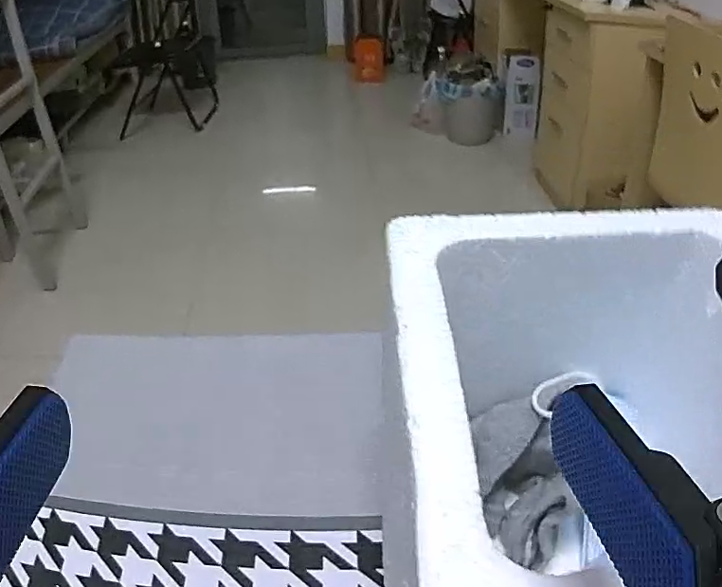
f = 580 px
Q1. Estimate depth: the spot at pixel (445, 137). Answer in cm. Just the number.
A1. 250.8

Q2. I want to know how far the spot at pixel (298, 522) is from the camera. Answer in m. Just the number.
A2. 0.307

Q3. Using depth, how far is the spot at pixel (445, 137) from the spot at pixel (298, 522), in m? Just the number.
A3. 2.381

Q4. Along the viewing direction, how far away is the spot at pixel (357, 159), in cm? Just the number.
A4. 235.8

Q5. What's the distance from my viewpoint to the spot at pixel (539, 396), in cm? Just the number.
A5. 27.3

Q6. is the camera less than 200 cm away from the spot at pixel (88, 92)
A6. No.

